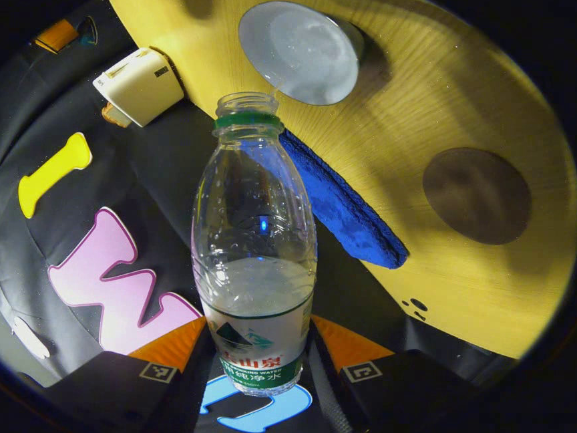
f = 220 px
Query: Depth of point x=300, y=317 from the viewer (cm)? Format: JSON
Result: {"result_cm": 9.4}
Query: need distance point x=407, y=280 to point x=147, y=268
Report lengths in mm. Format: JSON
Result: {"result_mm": 530}
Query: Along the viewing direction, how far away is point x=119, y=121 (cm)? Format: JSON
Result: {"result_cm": 37.9}
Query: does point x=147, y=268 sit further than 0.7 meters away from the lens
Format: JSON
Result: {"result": false}
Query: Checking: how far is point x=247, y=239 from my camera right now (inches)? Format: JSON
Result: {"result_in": 3.3}
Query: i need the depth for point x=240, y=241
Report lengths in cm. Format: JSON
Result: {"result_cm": 8.3}
